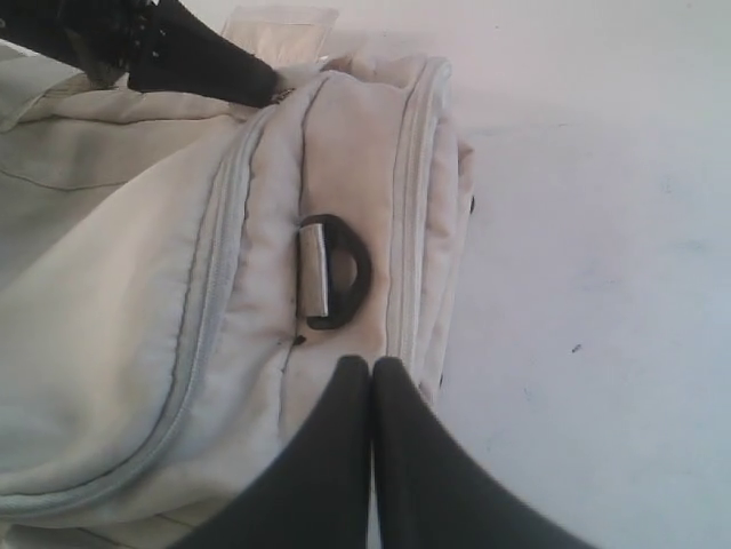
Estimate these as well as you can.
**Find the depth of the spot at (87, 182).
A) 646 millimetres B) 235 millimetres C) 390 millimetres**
C

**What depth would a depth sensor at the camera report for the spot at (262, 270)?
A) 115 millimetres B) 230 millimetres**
B

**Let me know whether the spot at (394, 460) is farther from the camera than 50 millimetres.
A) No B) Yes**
B

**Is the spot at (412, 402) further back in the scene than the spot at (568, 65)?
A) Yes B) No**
B

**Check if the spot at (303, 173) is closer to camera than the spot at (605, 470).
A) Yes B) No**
A

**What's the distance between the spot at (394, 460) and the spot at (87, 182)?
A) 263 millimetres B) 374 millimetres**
B

